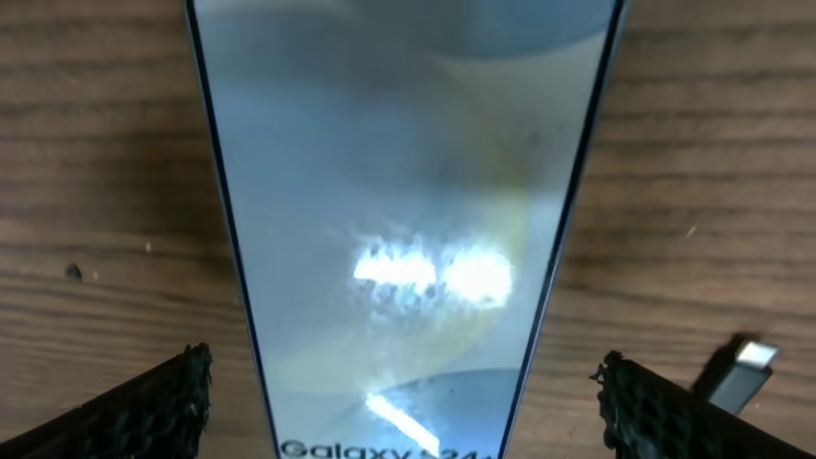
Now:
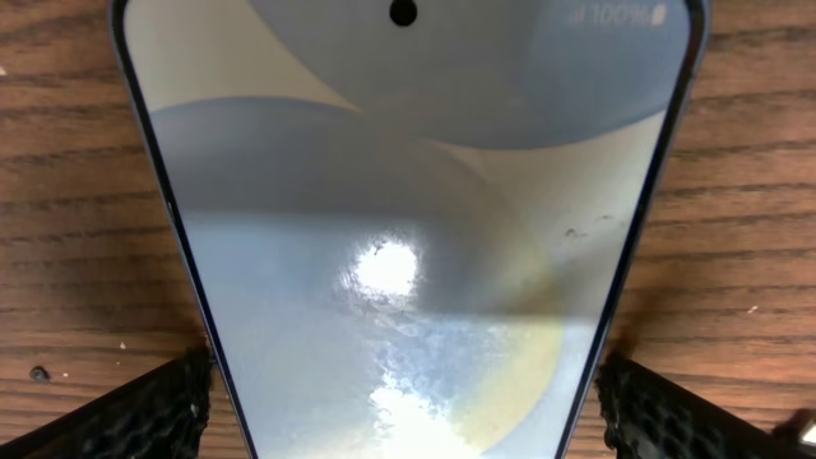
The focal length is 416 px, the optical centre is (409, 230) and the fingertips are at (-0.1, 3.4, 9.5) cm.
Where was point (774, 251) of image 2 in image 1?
[706, 176]
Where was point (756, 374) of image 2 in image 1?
[699, 296]
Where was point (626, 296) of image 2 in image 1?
[585, 213]
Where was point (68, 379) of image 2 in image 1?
[97, 279]
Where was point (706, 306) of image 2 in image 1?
[654, 226]
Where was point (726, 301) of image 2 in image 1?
[669, 222]
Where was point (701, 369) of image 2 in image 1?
[652, 289]
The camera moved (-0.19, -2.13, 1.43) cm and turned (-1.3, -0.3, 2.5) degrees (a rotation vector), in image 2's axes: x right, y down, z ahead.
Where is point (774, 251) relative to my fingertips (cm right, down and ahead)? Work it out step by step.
In image 1: (706, 176)
Lens distortion: small
Without the rotation = (706, 176) rotated by (1.3, 0.3, -2.5) degrees = (708, 153)
Shift in y = 153 - 251 = -98 px
Pixels from centre = 153 - 230 = -77 px
Depth = (focal length * move down - pixels from centre * move ahead) / shift = (416 * (-2.13) - (-77) * 1.43) / (-98) = (-886.08 - (-110.11)) / (-98) = -775.97 / (-98) = 7.9 cm
Right of the camera ~ 7.1 cm
Down from the camera ~ 0.4 cm
Offset = (right, down, depth) - fingertips = (7.1, 0.4, 7.9) - (-0.1, 3.4, 9.5) = (7.2, -3.0, -1.6) cm
If I closed now, would that point be between the fingertips? no
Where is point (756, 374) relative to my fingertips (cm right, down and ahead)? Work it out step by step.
In image 1: (699, 296)
Lens distortion: small
Without the rotation = (699, 296) rotated by (1.3, 0.3, -2.5) degrees = (704, 274)
Shift in y = 274 - 374 = -100 px
Pixels from centre = 274 - 230 = 44 px
Depth = (focal length * move down - pixels from centre * move ahead) / shift = (416 * (-2.13) - 44 * 1.43) / (-100) = (-886.08 - 62.92) / (-100) = -949 / (-100) = 9.5 cm
Right of the camera = (x - centre x) * depth / focal length = (756 - 409) * 9.5 / 416 = 7.9 cm
Down from the camera = (y - centre y) * depth / focal length = (374 - 230) * 9.5 / 416 = 3.3 cm
Offset = (right, down, depth) - fingertips = (7.9, 3.3, 9.5) - (-0.1, 3.4, 9.5) = (8.0, -0.1, 0.0) cm
If I closed now, would that point be between the fingertips? no
